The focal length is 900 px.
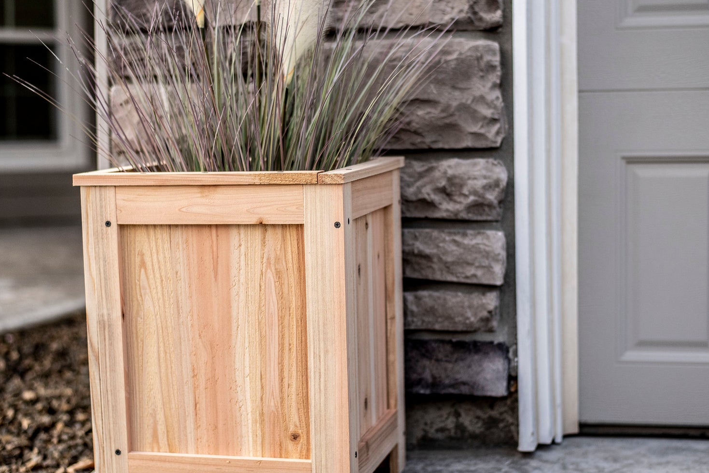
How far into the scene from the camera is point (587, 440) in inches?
92.2

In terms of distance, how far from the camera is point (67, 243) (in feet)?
19.2

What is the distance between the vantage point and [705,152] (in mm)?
2275

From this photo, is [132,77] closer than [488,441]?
Yes

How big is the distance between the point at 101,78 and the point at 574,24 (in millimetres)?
1213

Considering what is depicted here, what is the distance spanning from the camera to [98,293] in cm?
179

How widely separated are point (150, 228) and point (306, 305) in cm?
35

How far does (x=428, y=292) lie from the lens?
7.42 ft

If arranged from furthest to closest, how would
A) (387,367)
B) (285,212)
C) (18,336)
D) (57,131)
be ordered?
(57,131) → (18,336) → (387,367) → (285,212)

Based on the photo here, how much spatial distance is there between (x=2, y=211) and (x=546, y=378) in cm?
523

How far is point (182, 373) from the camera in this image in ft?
5.88

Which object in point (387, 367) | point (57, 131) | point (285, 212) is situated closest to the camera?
point (285, 212)

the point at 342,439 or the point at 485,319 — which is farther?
the point at 485,319

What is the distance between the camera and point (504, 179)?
2210 millimetres

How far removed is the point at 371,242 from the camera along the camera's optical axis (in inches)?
75.9

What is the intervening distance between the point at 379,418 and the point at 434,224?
0.53 meters

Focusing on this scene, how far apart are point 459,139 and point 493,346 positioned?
0.52m

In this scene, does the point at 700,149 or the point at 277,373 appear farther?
the point at 700,149

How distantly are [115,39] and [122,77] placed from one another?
419 mm

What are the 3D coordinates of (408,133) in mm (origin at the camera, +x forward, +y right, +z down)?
(2237, 134, -255)

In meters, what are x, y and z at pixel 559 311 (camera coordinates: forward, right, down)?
(2.30, 0.52, 0.19)

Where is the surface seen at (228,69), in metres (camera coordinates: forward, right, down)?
(1.87, -0.26, -0.35)

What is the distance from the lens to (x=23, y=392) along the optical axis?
3014 mm
